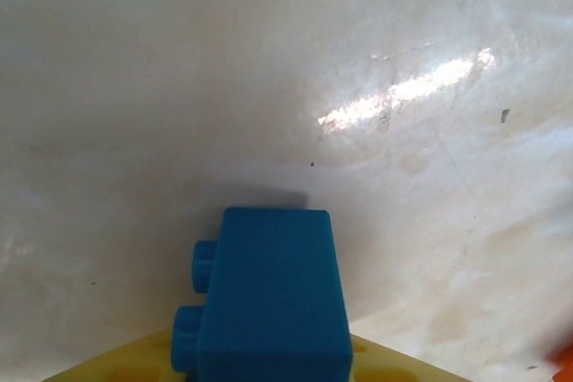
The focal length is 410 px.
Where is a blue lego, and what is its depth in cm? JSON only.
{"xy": [263, 352], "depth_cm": 5.3}
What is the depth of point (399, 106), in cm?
7.2
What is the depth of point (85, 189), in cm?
7.0
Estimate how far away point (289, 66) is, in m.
0.065
